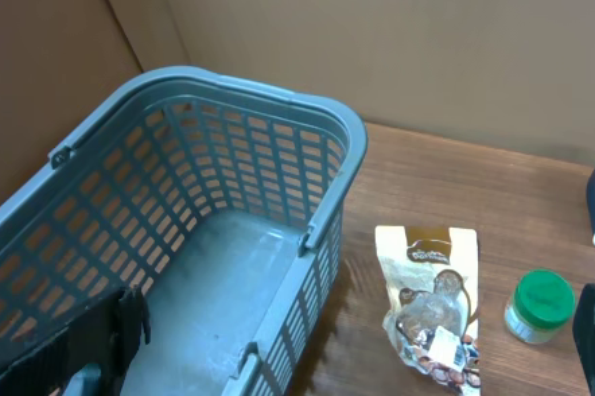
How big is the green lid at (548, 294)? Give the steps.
Physical size ≈ 6.9 cm
Opposite edges: (524, 319), (563, 280)
Size in the image = √((563 − 524)² + (319 − 280)²) = 55 px
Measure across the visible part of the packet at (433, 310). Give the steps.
Physical size ≈ 12.3 cm
Opposite edges: (388, 311), (477, 310)
Size in the image = √((477 − 388)² + (311 − 310)²) = 89 px
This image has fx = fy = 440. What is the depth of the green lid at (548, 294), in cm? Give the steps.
Depth = focal length × physical size ÷ size in the image = 440 × 6.9 ÷ 55 = 55.2 cm
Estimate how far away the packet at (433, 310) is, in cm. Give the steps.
Depth = focal length × physical size ÷ size in the image = 440 × 12.3 ÷ 89 = 60.8 cm
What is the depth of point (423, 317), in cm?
56.4
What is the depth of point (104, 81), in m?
0.700
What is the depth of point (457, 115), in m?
0.784
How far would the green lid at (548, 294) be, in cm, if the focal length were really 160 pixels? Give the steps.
Depth = focal length × physical size ÷ size in the image = 160 × 6.9 ÷ 55 = 20.1 cm
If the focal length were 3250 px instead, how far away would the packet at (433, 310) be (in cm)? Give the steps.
Depth = focal length × physical size ÷ size in the image = 3250 × 12.3 ÷ 89 = 449.2 cm
